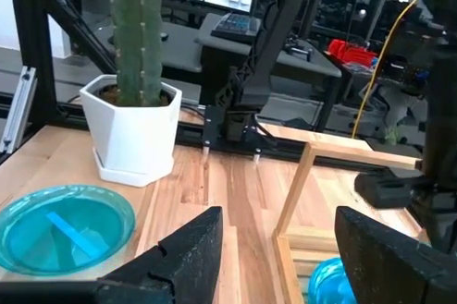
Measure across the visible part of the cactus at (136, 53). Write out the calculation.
Real size ≈ 5.8 cm
Opposite edges: (116, 53), (160, 53)
Apparent size = 160 − 116 = 44 px
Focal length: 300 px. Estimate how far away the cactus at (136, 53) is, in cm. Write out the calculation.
Distance = focal length × real size / apparent size = 300 × 5.8 / 44 = 39.5 cm
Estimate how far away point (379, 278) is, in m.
0.08
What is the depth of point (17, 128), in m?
0.49
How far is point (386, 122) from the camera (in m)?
3.33
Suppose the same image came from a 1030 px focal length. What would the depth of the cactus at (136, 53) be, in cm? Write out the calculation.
Distance = focal length × real size / apparent size = 1030 × 5.8 / 44 = 135.8 cm
